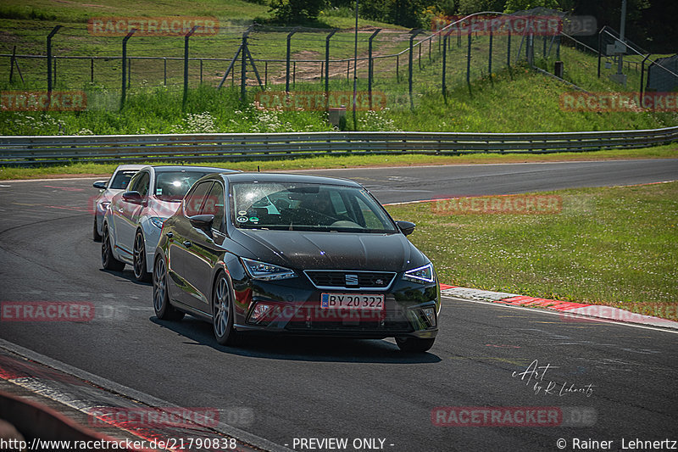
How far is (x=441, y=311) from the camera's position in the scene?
11031 mm

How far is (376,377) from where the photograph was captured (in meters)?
7.34

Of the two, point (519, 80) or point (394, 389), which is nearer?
point (394, 389)

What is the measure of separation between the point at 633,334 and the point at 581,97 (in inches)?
1965

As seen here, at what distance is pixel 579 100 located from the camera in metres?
57.1

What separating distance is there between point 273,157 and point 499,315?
85.7 feet

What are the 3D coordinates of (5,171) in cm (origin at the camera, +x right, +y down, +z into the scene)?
(-1026, -167, 2927)

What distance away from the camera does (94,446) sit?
3756 mm

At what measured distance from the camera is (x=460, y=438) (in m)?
5.69

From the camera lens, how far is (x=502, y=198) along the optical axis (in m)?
26.2

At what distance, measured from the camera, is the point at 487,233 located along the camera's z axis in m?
19.6

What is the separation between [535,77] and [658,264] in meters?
43.4

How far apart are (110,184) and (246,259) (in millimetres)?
9651

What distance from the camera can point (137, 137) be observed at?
108 feet

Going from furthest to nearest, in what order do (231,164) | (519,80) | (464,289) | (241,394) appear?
(519,80) → (231,164) → (464,289) → (241,394)

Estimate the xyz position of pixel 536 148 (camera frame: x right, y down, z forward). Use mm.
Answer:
(9383, -3673, 45281)

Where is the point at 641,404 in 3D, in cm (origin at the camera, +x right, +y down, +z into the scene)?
(212, 125, 668)

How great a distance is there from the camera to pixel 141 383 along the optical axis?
6863mm

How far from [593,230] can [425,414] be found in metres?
14.6

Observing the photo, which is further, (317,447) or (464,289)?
(464,289)

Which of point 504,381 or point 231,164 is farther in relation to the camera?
point 231,164

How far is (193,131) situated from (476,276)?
2662cm

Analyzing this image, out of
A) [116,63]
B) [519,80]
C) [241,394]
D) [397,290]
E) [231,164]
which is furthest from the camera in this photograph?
[116,63]
